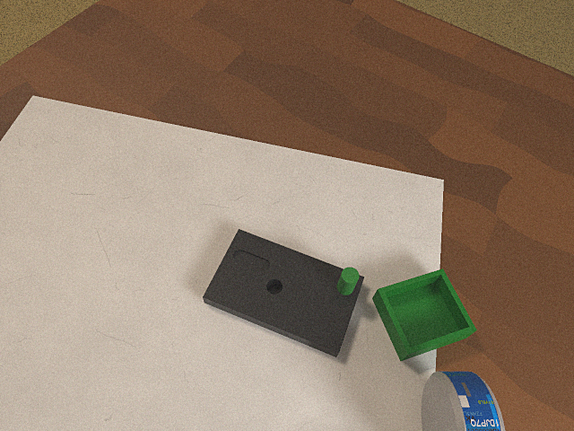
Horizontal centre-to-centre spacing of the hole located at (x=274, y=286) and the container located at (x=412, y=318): 145 mm
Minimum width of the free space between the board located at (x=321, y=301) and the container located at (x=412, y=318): 15 mm
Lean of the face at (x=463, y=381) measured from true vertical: 45°
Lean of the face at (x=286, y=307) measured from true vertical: 90°
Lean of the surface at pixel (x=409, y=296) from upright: 89°
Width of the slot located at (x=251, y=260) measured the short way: 14 mm
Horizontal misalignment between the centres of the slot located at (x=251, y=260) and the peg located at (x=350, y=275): 96 mm
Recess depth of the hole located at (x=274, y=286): 14 mm
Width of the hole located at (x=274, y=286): 16 mm
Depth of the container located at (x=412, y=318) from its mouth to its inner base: 20 mm
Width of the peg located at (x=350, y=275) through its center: 16 mm
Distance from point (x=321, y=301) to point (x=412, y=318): 91 mm
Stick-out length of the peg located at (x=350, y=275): 29 mm
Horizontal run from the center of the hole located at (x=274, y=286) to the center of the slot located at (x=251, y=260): 36 mm
